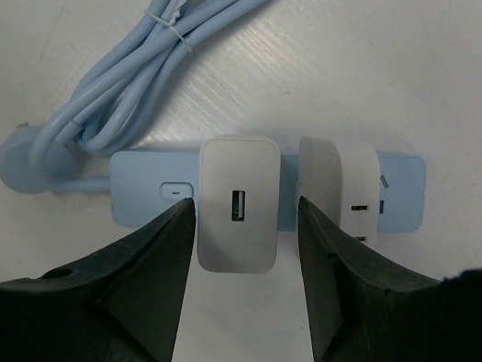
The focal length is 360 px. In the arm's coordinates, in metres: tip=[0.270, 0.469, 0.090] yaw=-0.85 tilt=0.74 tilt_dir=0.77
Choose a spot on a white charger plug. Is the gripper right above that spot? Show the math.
White charger plug: at (238, 166)
Spot straight below the gripper: (244, 207)
Offset right in the picture ~ -0.001 m
Offset up in the picture ~ 0.018 m
Picture right, in the arm's axes = (cos(yaw), sin(yaw)) = (cos(-0.85), sin(-0.85)) = (0.660, -0.751)
Picture up, in the arm's axes = (-sin(yaw), cos(yaw)) = (0.751, 0.660)
Move = offset right * picture right + offset up * picture up = -0.001 * (0.660, -0.751) + 0.018 * (0.751, 0.660) = (0.013, 0.013) m
Target = tip + move = (0.270, 0.469) + (0.013, 0.013) = (0.283, 0.482) m
Distance to move = sqrt(0.013**2 + 0.013**2) = 0.018 m
Lined up (within 0.02 m)? 0.018 < 0.02, so yes
